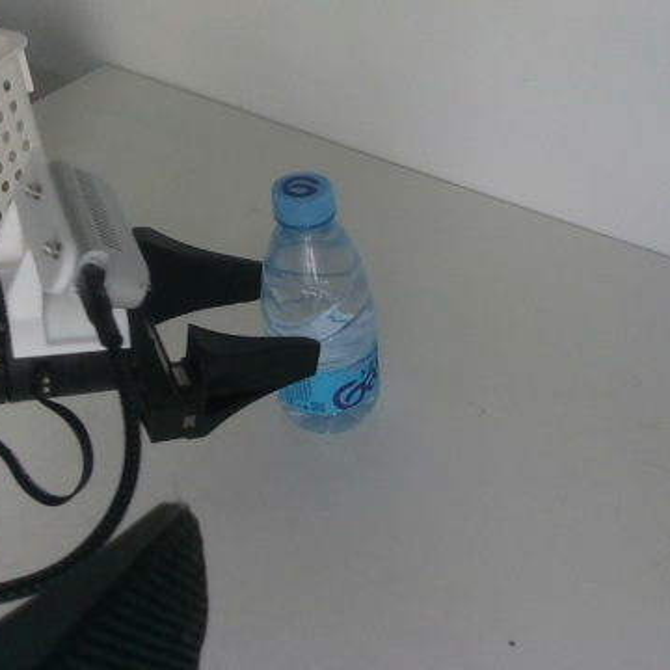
Input: Right or left: which way to slide the gripper toward the bottle?
Output: I'm going with left.
